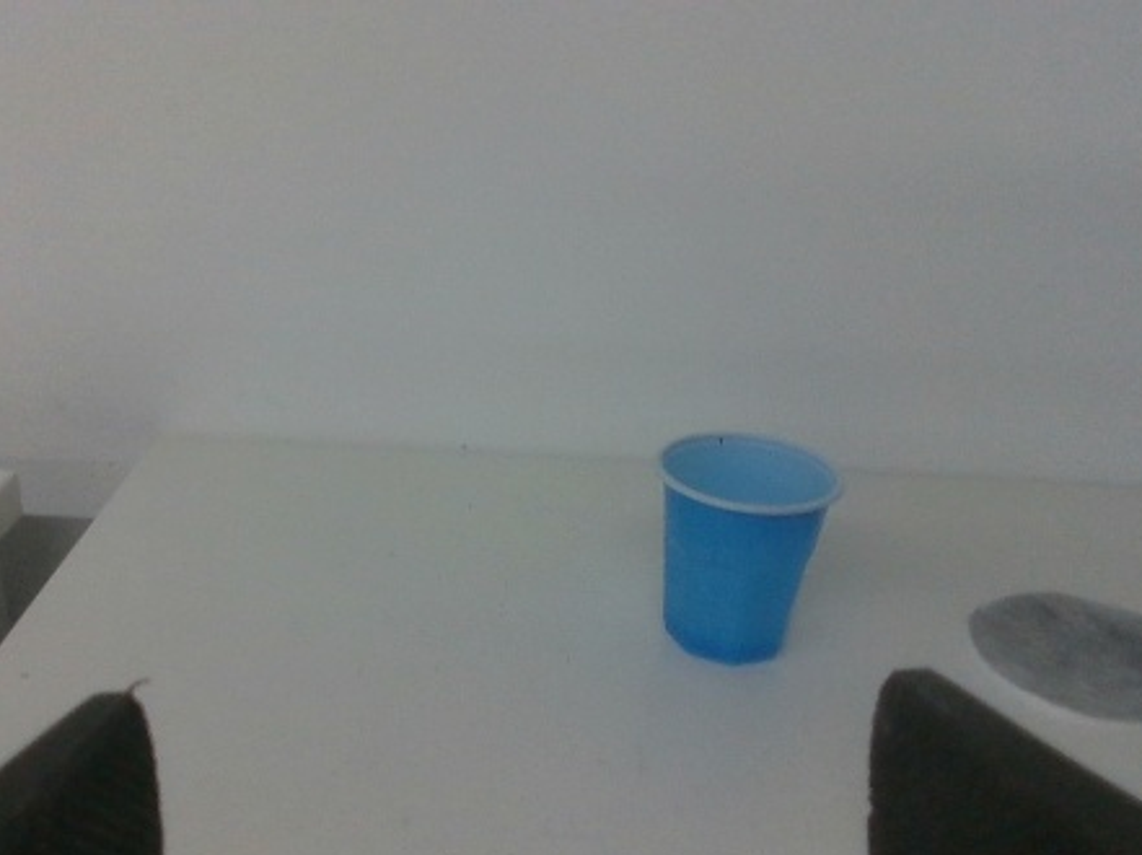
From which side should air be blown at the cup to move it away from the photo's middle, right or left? left
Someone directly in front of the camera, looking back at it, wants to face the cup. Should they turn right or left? left
